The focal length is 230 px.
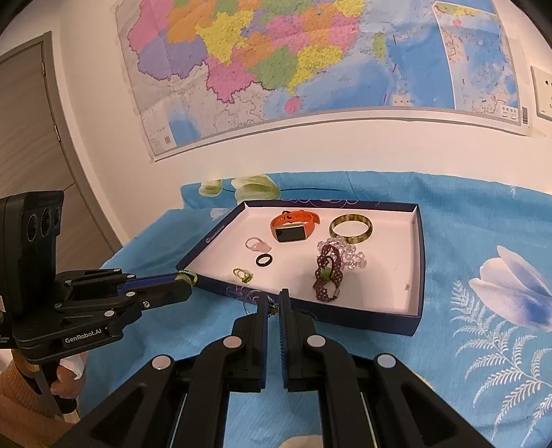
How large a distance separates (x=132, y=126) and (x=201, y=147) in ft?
1.131

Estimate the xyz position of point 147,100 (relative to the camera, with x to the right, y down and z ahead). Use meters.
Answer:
(-0.368, -0.370, 0.514)

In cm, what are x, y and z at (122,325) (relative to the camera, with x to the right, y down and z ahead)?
(-9.7, 6.2, 10.9)

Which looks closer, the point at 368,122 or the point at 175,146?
the point at 368,122

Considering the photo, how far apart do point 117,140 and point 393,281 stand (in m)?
0.982

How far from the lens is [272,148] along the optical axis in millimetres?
440

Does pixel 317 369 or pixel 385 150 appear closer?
pixel 317 369

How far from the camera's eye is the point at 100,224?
1.056 meters

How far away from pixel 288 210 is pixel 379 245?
16.3 cm

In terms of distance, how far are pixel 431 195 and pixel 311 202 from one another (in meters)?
0.203

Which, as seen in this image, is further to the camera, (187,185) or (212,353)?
(187,185)

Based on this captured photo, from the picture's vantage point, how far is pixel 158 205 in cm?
78.5

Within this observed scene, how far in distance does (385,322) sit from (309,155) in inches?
12.93

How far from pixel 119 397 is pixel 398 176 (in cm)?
41.1

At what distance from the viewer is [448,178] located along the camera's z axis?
289mm

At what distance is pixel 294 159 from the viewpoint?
0.433 metres

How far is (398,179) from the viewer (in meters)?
0.334

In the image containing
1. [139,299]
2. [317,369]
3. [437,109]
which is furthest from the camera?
[437,109]

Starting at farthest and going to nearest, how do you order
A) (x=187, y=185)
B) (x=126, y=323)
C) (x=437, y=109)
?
1. (x=187, y=185)
2. (x=437, y=109)
3. (x=126, y=323)

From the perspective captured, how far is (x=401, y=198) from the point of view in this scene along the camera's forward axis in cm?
33.6

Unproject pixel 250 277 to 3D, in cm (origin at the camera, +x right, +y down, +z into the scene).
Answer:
(-3.2, 6.7, 27.8)

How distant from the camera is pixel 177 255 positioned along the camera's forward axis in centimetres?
36.8

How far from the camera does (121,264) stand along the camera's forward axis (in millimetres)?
396
